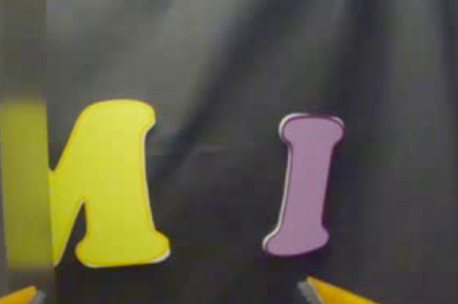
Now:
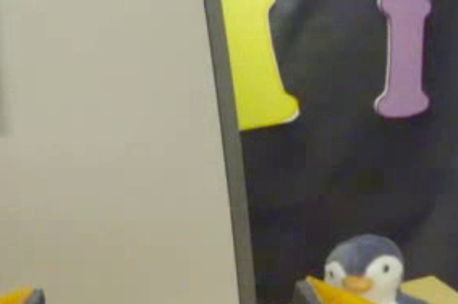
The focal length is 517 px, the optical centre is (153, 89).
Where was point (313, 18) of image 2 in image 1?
[198, 145]
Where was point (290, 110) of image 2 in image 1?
[158, 250]
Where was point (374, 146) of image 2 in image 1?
[255, 289]
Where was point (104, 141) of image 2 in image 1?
out of view
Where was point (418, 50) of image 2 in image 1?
[321, 184]
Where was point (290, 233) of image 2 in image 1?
out of view
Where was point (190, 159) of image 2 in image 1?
out of view
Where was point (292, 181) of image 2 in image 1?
out of view
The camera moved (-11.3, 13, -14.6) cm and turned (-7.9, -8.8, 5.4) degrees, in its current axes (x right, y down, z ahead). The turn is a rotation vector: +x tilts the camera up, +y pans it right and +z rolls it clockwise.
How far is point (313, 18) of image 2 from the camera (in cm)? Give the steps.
Same point in image 1: (198, 145)
Lens distortion: too large to triangulate
Estimated depth ≈ 99.4 cm
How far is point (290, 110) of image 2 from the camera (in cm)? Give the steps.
Same point in image 1: (158, 250)
Lens distortion: too large to triangulate
Estimated depth ≈ 99.4 cm
